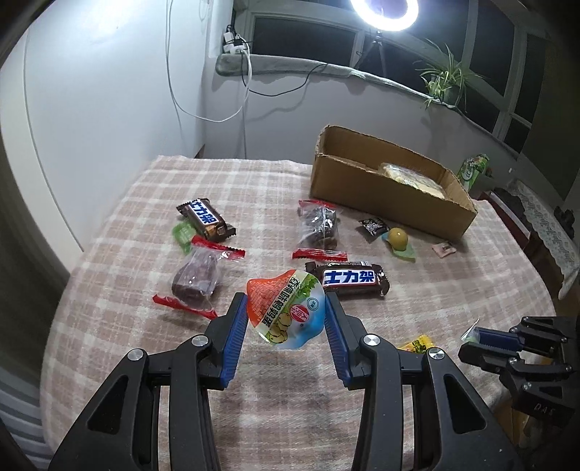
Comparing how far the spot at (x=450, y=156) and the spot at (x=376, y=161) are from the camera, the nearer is the spot at (x=376, y=161).
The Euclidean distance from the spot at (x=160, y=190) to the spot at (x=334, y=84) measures 25 inches.
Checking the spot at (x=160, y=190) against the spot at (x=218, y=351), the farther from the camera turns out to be the spot at (x=160, y=190).
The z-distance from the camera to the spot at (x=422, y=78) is 20 inches.
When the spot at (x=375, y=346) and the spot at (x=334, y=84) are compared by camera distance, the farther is the spot at (x=334, y=84).
